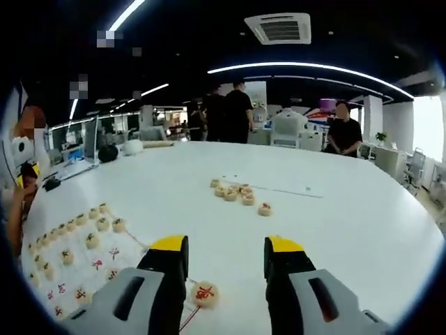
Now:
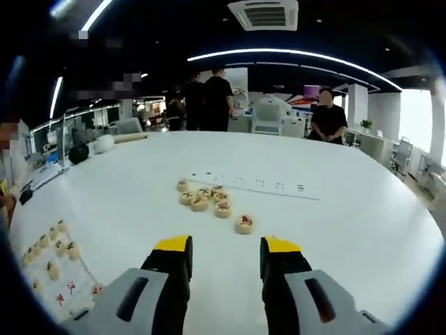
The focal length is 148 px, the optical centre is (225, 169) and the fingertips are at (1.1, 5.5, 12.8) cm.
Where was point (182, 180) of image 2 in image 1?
[216, 179]
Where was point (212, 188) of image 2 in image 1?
[240, 186]
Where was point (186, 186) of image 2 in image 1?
[218, 184]
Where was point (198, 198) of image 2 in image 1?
[229, 191]
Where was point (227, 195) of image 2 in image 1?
[252, 190]
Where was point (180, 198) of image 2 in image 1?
[214, 192]
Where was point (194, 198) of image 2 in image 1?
[227, 191]
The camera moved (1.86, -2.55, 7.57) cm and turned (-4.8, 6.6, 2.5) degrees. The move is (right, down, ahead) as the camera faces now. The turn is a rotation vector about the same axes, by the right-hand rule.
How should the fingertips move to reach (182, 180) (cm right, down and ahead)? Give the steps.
Match in image 1: (216, 179)
Lens distortion: small
Corrected for the turn = (216, 179) rotated by (4.8, -6.6, -2.5) degrees = (199, 167)
Shift in x = 199 − 182 = 17 px
Pixels from centre = 199 − 225 = -26 px
Depth = (focal length × move right − pixels from centre × move ahead) / shift = (148 × 1.86 − (-26) × 7.57) / 17 = (275.28 − (-196.82)) / 17 = 472.1 / 17 = 27.8 cm
Right of the camera = (x − centre x) × depth / focal length = (182 − 225) × 27.8 / 148 = -8.1 cm
Down from the camera = (y − centre y) × depth / focal length = (180 − 169) × 27.8 / 148 = 2.1 cm
From the fingertips = (right, down, depth) − fingertips = (-8.1, 2.1, 27.8) − (1.1, 5.5, 12.8) = (-9.2, -3.4, 15.0) cm
Would closing now pinch that exact spot? no
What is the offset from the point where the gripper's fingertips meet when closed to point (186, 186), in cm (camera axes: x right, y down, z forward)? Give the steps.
Match in image 1: (218, 184)
Lens distortion: too large to triangulate
Depth ≈ 27.3 cm
Right of the camera ≈ -7.3 cm
Down from the camera ≈ 3.3 cm
From the fingertips = (right, down, depth) − fingertips = (-7.3, 3.3, 27.3) − (1.1, 5.5, 12.8) = (-8.4, -2.2, 14.5) cm
Would closing now pinch that exact spot? no
